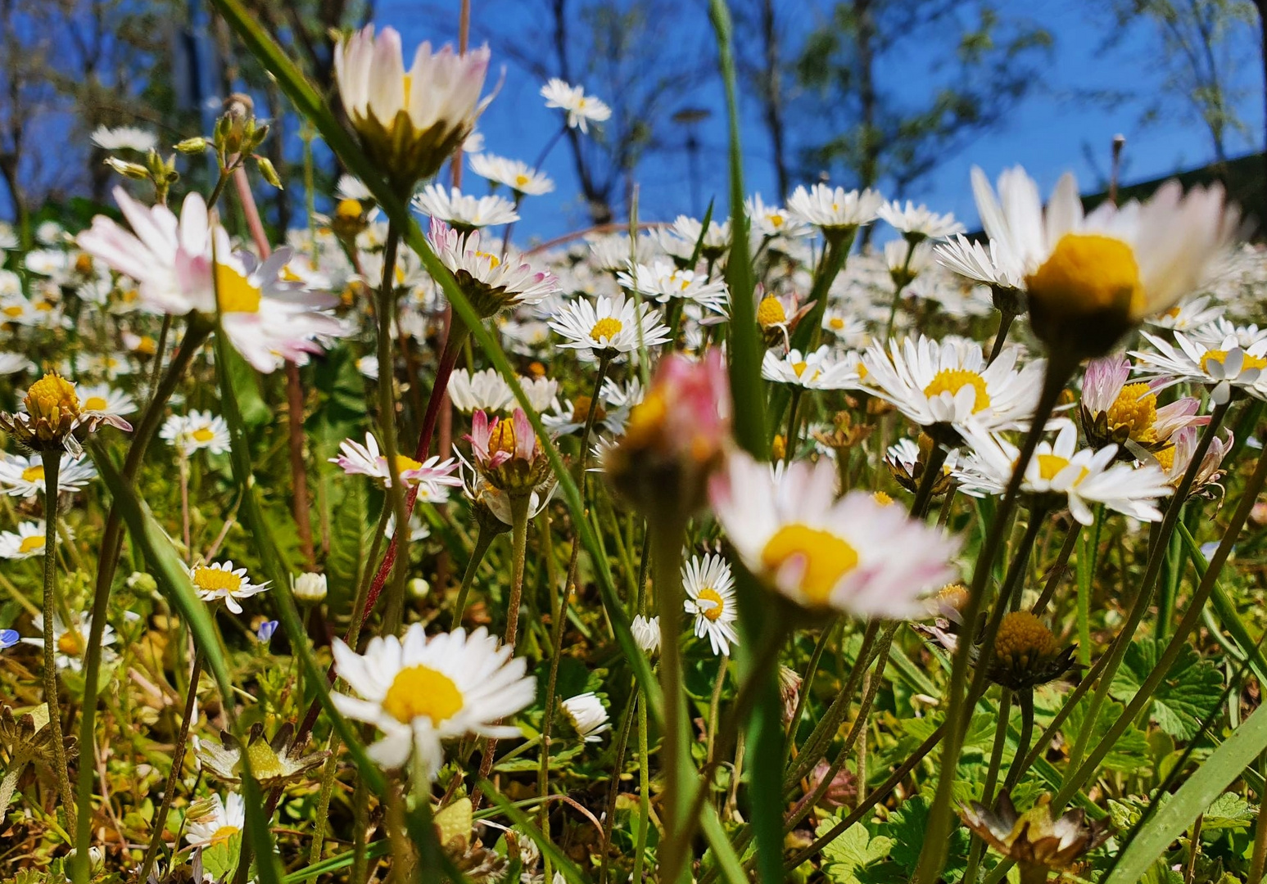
Report the longest visible dimension of the yellow flower center at 1088,277. Round it. Don't use digits.
=> One centimetre.
The yellow disc floret at 813,557 to the yellow flower center at 1088,277, how far? Round it. Don't use digits.
=> Four centimetres.
What's the z-distance of the yellow disc floret at 813,557 from the camera? Round it. Don't use digits.
=> Eight centimetres.
